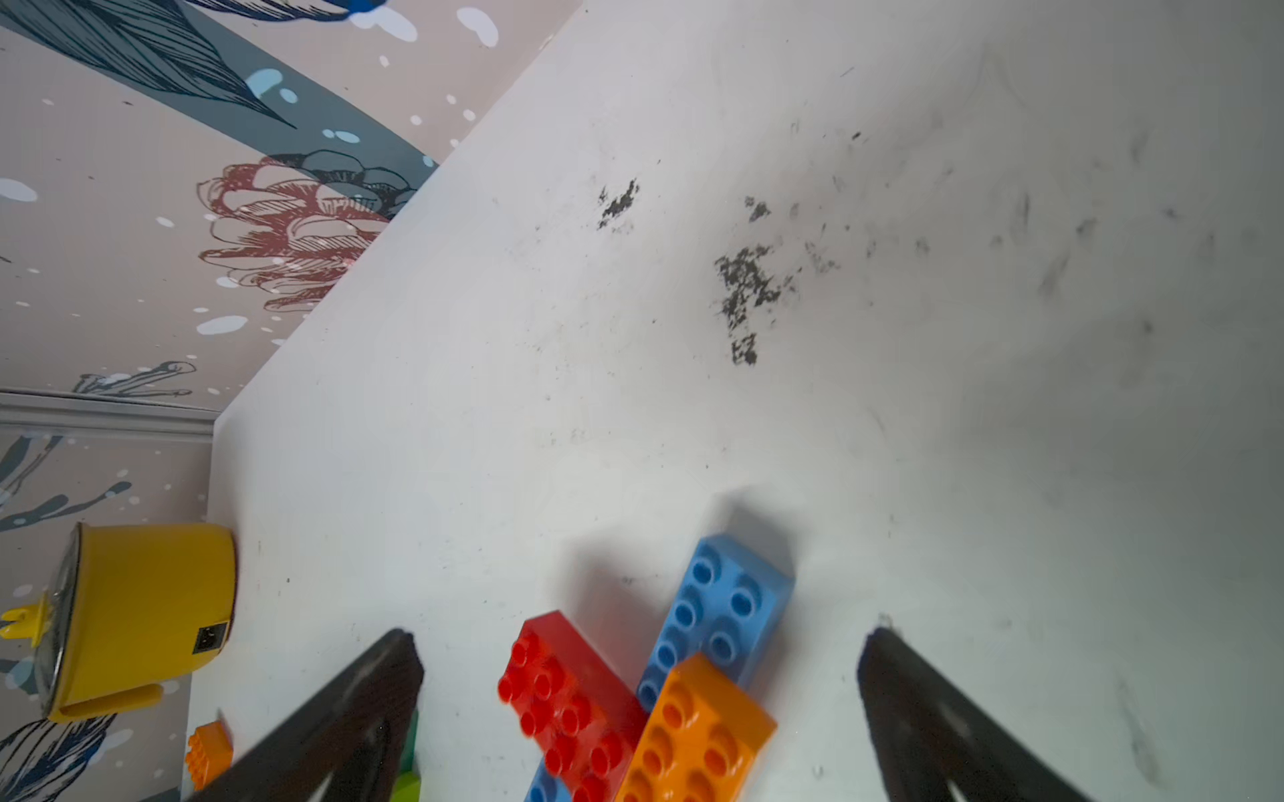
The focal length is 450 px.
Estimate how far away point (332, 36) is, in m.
0.304
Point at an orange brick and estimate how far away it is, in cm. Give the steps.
Pixel: (706, 736)
Endpoints: (647, 722), (751, 768)
Apparent span = √((751 − 647)² + (768 − 722)²) = 114 px
Real span ≈ 3.3 cm
Distance = focal length × real span ÷ apparent span = 450 × 3.3 ÷ 114 = 13.0 cm
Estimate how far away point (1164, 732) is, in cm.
10.8
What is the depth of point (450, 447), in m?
0.301
